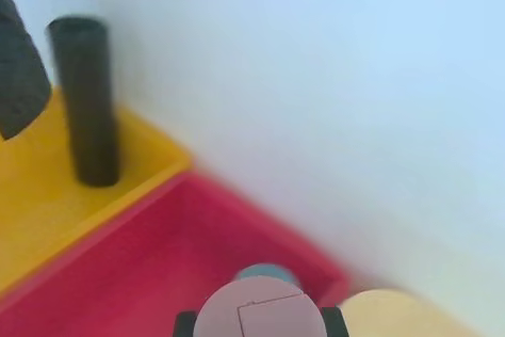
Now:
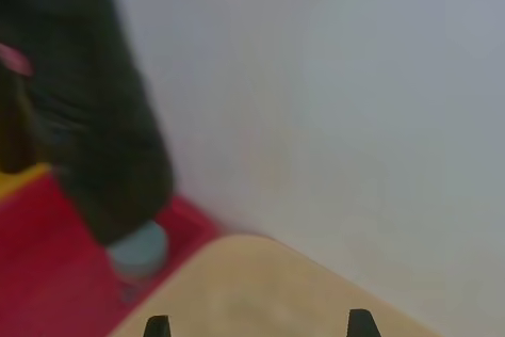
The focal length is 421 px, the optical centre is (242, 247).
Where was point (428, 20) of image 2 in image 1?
out of view
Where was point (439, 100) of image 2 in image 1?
out of view
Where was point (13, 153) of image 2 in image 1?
[98, 168]
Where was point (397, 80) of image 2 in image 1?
out of view
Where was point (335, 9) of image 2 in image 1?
out of view
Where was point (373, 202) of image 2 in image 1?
out of view
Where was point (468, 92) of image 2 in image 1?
out of view
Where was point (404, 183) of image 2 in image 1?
out of view
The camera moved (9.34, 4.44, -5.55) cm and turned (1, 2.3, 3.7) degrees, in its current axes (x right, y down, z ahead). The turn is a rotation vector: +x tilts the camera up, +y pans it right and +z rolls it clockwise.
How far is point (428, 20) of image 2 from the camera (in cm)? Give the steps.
In image 1: out of view, so can't triangulate
Estimated depth ≈ 20.7 cm
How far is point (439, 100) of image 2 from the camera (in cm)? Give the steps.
In image 1: out of view, so can't triangulate
Estimated depth ≈ 22.5 cm
